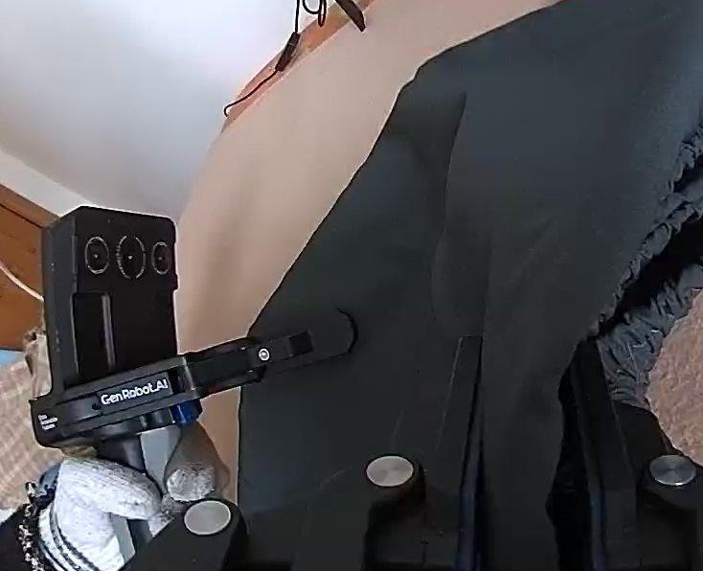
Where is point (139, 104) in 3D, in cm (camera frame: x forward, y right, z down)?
(113.8, -45.9, -34.9)

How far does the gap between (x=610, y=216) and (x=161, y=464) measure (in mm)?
248

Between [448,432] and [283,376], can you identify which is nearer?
[448,432]

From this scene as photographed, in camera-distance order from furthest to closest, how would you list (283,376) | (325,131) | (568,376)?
(325,131) > (283,376) > (568,376)

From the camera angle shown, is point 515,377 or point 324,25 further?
point 324,25

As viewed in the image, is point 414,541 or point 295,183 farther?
point 295,183

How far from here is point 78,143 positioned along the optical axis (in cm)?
146.6

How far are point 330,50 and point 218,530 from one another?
57.1cm

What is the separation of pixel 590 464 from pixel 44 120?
5.340ft

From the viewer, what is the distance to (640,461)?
0.254 feet

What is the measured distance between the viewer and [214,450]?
0.985 ft

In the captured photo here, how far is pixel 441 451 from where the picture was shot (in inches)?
3.44

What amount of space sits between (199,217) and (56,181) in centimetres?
144.7

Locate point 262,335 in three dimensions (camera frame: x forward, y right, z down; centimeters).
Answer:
(25.8, -3.9, 2.2)

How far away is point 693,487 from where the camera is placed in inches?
2.66

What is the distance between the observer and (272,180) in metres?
0.554

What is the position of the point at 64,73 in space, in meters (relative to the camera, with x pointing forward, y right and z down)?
(1.097, -0.638, -0.408)

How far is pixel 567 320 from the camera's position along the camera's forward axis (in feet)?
0.337

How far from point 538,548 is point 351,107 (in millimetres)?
420

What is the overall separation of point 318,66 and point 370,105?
18.4 centimetres

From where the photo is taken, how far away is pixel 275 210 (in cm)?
51.2

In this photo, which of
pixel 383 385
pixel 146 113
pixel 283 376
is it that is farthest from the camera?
pixel 146 113

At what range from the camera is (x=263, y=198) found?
55.5cm
